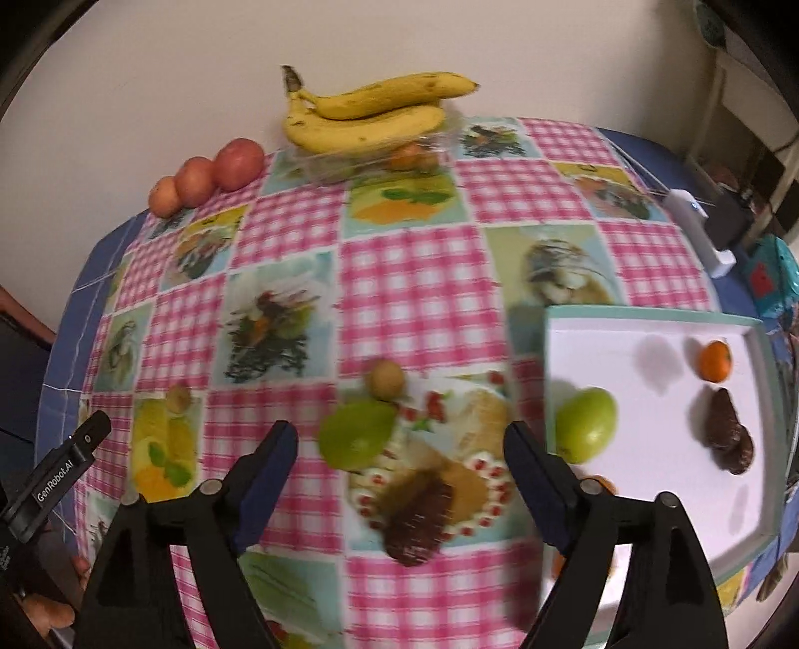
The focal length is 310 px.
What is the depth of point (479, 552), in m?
0.150
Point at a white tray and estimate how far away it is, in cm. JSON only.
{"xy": [649, 340], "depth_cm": 18.2}
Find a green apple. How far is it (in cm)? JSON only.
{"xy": [587, 425], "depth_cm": 13.8}
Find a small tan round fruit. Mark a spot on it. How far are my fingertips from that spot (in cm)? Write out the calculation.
Where the fingertips would meet: pixel (400, 427), depth ≈ 12.9 cm
Small tan round fruit: pixel (385, 380), depth ≈ 18.4 cm
Forward = object depth - fingertip depth = 18.4 - 12.9 = 5.5 cm
Right of the fingertips ≈ -0.9 cm
Down from the fingertips ≈ -1.4 cm
Total distance = √(forward² + right² + down²) = √(5.5² + (-0.9)² + (-1.4)²) = 5.7 cm
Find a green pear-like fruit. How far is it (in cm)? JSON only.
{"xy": [357, 435], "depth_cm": 16.1}
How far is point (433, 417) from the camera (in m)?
0.191
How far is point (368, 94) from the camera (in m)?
0.236
